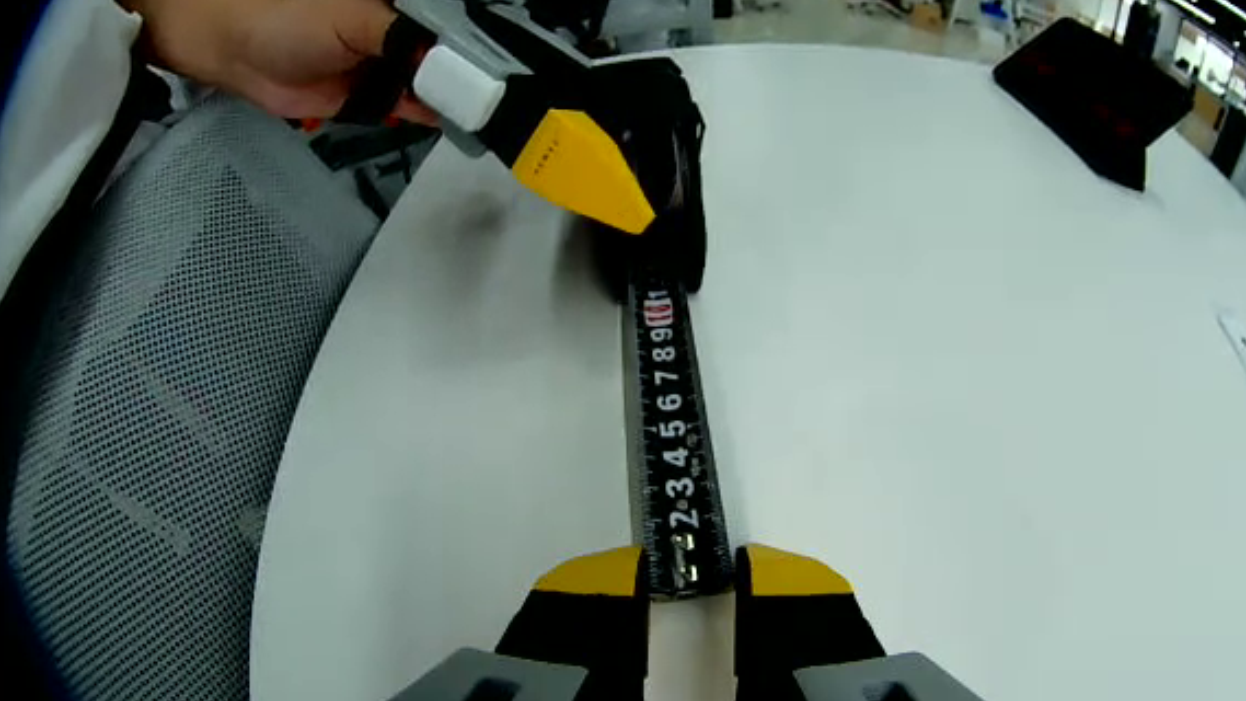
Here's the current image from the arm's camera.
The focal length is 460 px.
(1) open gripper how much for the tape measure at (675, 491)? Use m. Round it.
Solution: 0.02m, roughly.
